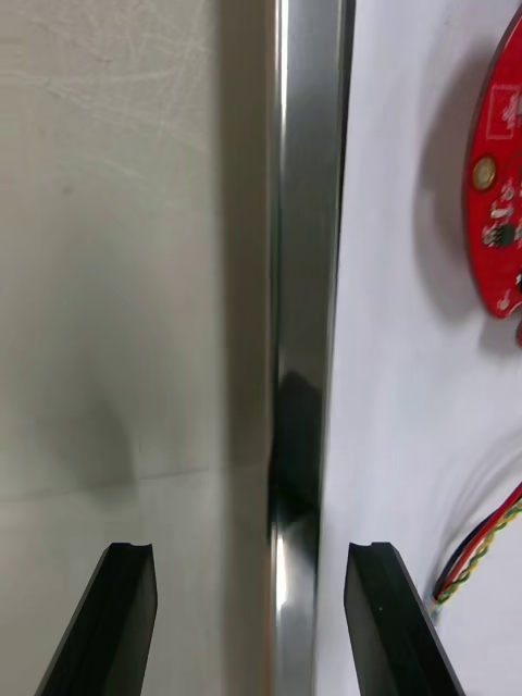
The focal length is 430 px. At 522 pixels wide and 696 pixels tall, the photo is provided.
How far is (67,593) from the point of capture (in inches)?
4.83

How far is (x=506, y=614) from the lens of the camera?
0.171 m

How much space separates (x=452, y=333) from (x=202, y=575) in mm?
104

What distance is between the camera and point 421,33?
0.093 metres

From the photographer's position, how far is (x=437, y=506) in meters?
0.140

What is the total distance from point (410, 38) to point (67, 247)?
0.088m

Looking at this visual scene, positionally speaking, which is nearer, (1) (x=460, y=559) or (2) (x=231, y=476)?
(2) (x=231, y=476)

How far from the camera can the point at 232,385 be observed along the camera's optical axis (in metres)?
0.113

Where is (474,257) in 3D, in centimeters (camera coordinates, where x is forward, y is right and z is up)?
(11.2, 5.8, 2.4)

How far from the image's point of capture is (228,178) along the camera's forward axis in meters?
0.097

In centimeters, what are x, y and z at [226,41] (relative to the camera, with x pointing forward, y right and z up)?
(8.9, -0.5, 6.4)

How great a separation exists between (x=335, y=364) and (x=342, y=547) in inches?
2.45

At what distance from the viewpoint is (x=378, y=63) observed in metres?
0.092

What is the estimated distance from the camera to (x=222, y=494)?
0.123 m

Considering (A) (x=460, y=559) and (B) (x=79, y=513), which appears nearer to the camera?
(B) (x=79, y=513)

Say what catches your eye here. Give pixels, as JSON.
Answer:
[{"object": "metal tray", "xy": [306, 218]}]

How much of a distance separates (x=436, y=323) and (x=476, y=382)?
2.7cm
